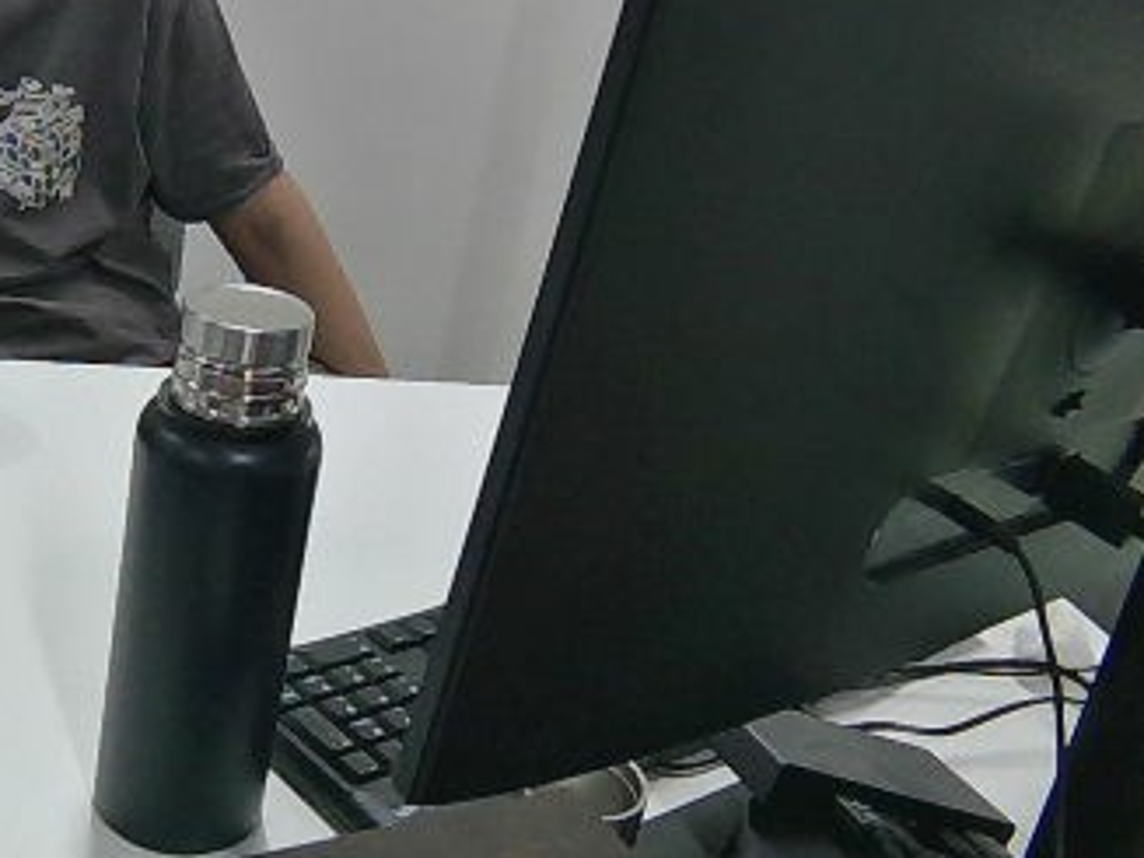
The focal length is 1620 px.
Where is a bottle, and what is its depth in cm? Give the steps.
Location: (225, 478)
Edges: (124, 557), (297, 579)
Span in pixels = sqrt((297 - 124)^2 + (579 - 557)^2) = 174 px
True span ≈ 6.6 cm
Depth = focal length * true span / span in pixels = 1620 * 6.6 / 174 = 61.4 cm
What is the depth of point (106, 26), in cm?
125.6
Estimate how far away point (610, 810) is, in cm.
64.3
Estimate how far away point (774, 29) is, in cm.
39.2
